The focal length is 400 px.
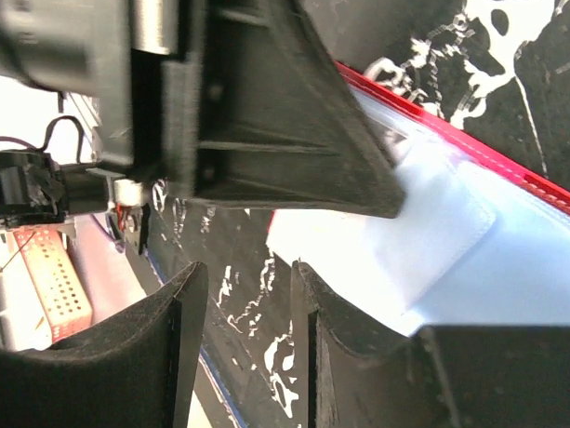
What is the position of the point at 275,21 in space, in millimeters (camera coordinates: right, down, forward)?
(-3, -52, 110)

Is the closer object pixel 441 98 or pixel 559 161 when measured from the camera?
pixel 559 161

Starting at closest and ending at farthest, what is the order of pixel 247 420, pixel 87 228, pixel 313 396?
pixel 313 396 → pixel 247 420 → pixel 87 228

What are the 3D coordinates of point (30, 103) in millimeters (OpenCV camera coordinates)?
(-427, -185, 655)

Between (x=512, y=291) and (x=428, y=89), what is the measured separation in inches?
3.00

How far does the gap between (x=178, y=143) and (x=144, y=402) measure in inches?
3.17

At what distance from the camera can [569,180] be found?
12.1 cm

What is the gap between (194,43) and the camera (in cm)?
10.9

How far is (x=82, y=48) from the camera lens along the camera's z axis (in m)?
0.114

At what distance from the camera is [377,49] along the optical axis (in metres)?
0.167

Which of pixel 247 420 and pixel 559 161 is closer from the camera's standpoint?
pixel 559 161

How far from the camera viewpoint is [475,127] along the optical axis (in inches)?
5.50

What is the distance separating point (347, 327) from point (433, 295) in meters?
0.080

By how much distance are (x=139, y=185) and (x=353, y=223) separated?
0.095 meters

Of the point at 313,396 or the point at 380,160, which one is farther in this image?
the point at 380,160

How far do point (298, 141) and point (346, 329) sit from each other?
0.074 metres

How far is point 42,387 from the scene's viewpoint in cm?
4.4

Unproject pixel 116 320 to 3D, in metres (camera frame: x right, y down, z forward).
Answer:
(-0.037, 0.023, 0.087)

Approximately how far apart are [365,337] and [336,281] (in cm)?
11.8

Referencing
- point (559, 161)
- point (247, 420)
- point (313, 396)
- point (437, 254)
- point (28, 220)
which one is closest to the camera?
point (313, 396)

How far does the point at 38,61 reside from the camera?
0.120 m

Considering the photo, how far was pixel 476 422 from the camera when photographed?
0.097 feet

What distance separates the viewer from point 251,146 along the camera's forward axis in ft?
0.435
